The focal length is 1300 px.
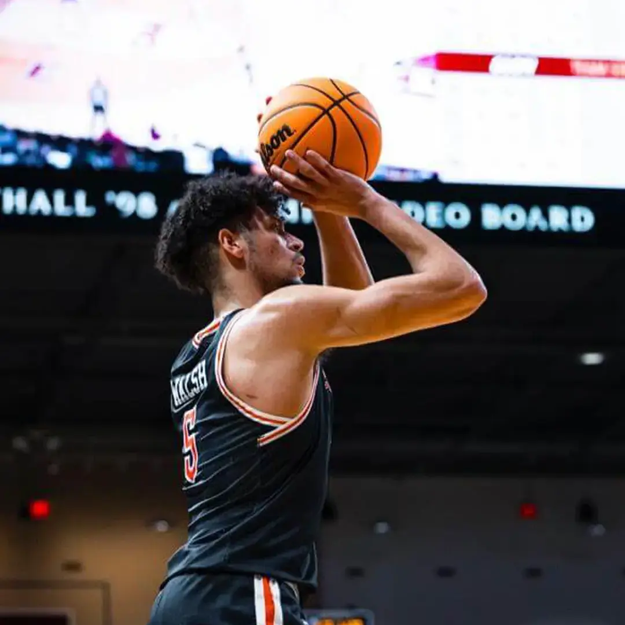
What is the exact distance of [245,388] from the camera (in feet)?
9.55

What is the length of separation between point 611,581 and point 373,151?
1215 centimetres

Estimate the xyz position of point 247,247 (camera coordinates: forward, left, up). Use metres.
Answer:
(3.14, 0.16, 0.16)

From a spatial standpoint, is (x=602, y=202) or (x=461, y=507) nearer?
(x=602, y=202)

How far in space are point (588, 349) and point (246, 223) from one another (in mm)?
8410

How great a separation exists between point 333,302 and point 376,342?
7664 millimetres

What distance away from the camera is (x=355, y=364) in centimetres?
1152

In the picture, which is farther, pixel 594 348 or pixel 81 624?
pixel 81 624

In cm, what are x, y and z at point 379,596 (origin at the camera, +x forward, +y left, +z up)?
(1417, -73, -310)

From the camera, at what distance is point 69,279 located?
30.9ft

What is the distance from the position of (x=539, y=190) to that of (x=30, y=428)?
7472 millimetres

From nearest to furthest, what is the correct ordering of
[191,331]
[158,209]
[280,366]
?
[280,366], [158,209], [191,331]

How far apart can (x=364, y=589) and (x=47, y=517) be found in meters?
3.51

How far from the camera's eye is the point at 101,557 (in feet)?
45.0

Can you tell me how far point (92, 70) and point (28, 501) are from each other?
7.34 metres

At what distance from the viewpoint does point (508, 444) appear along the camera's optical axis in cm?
1455

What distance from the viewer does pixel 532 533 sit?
1466 cm

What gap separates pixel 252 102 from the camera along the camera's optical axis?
766 cm

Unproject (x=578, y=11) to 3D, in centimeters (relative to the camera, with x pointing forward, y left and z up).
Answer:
(805, -164, 186)

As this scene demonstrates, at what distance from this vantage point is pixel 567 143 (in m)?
7.88

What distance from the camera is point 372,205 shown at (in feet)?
9.86

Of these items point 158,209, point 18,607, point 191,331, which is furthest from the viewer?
point 18,607
